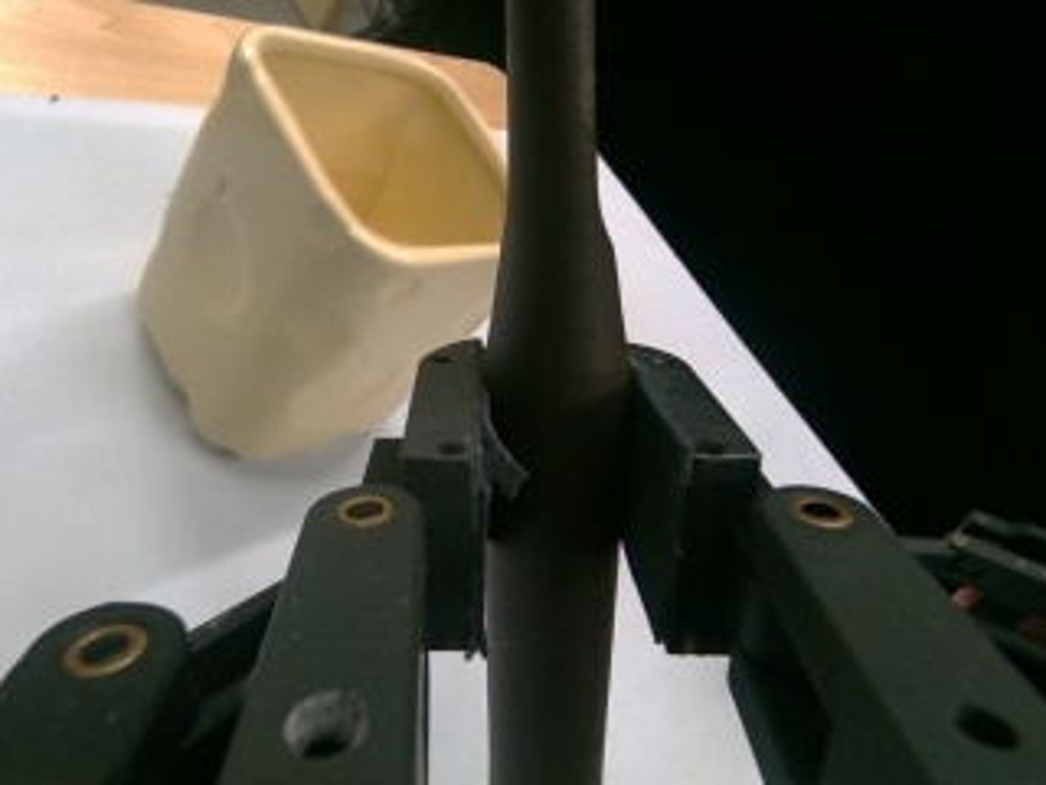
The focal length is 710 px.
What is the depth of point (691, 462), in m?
0.076
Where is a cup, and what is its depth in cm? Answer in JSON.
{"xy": [321, 266], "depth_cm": 16.9}
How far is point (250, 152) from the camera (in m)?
0.177
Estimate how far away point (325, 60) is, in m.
0.204
